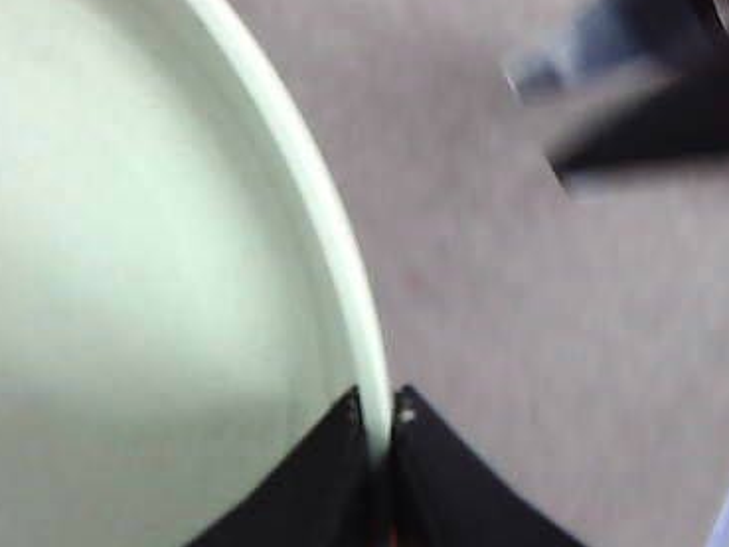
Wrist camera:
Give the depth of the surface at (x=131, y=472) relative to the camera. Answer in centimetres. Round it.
17 centimetres.
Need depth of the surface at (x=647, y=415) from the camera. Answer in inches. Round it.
I'd say 24 inches.
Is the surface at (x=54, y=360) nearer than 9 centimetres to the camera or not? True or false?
false
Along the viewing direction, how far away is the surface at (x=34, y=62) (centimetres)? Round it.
That's 15 centimetres.
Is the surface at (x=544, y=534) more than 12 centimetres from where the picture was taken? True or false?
false
